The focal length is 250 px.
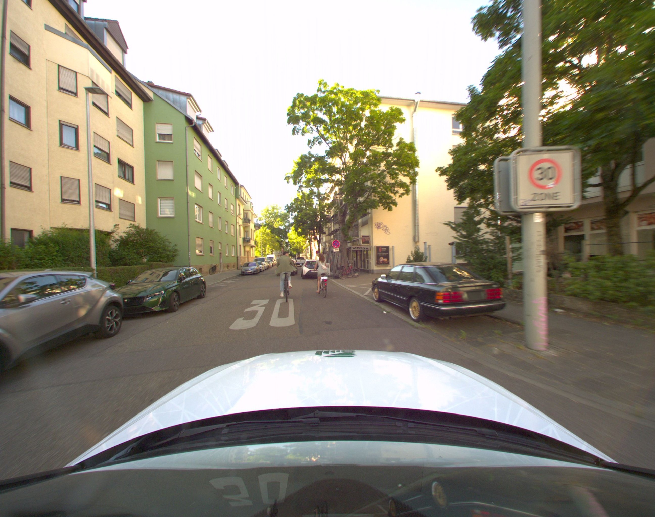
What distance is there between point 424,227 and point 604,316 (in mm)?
16380

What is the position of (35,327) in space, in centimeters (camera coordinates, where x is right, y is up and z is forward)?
(-443, -104, 366)

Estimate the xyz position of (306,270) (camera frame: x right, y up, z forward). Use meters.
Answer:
(-1.92, -1.02, 18.34)

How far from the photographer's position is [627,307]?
501 centimetres

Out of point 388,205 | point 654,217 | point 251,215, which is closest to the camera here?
point 654,217

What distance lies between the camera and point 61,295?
420cm

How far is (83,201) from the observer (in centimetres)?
1254

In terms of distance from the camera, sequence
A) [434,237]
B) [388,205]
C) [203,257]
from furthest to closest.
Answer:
[203,257], [434,237], [388,205]

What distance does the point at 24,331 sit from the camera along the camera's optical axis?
353 cm

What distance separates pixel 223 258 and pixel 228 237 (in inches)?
186

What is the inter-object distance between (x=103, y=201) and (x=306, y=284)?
1222cm

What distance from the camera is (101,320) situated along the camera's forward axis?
17.0 ft

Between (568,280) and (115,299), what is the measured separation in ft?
35.1

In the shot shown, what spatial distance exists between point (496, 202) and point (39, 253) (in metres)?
14.5

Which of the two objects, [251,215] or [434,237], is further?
[251,215]

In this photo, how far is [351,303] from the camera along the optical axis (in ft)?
27.8

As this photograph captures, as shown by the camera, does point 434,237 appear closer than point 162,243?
No

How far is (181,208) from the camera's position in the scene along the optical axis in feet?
64.5

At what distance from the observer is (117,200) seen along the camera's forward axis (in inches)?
637

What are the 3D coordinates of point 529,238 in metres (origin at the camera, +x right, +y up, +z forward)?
(10.60, 0.99, 13.19)

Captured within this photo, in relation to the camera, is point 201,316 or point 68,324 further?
point 201,316

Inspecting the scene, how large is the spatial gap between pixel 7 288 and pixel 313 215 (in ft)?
85.5

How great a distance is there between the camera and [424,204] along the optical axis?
21.1 m
